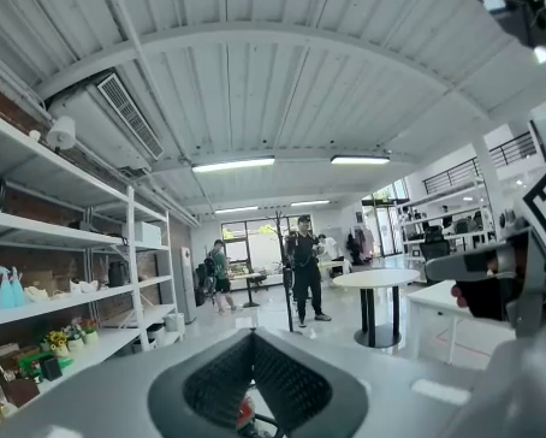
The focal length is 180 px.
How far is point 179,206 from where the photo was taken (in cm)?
373.9

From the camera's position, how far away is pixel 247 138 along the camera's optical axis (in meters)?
2.57

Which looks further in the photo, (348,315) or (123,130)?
(348,315)

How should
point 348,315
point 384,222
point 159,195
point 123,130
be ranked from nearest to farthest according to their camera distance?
1. point 123,130
2. point 348,315
3. point 159,195
4. point 384,222

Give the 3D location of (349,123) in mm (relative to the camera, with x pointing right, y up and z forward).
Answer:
(1113, 1407, 2510)

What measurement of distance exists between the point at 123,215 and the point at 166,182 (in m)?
1.67

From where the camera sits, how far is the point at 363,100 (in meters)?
2.07

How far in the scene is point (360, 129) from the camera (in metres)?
2.66

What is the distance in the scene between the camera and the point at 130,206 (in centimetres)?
140.4

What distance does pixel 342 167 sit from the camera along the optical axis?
156.88 inches

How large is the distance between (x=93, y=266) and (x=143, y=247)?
57.8 centimetres

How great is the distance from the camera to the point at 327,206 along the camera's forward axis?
5.38 meters

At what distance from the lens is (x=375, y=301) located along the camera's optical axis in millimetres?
2884

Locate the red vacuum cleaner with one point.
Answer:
(244, 410)

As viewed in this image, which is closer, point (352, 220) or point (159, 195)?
point (159, 195)

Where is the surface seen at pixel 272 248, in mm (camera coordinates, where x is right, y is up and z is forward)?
(-11, -836, 5139)

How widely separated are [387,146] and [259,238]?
3.75m

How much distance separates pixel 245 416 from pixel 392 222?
6.11 metres
